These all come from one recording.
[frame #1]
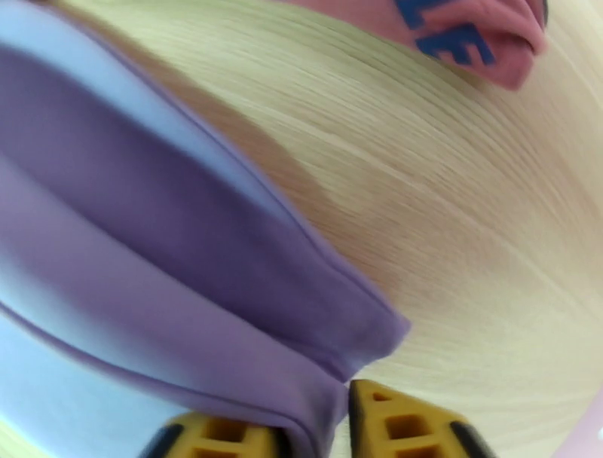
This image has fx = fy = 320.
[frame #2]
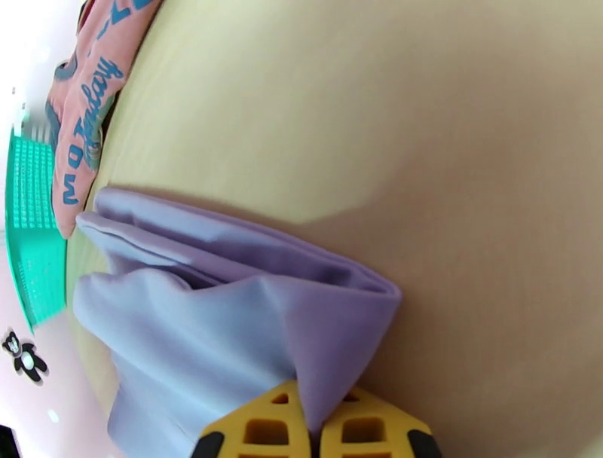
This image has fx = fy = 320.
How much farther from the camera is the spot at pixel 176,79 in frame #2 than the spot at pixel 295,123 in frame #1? 2.6cm
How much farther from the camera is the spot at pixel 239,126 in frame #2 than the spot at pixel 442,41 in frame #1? 2.4cm
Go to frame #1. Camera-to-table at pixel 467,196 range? 11.6cm
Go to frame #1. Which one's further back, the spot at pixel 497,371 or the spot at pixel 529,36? The spot at pixel 497,371
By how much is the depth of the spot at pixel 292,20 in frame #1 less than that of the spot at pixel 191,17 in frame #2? 2.6cm
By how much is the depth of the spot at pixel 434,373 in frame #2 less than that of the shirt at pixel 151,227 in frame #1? 2.2cm
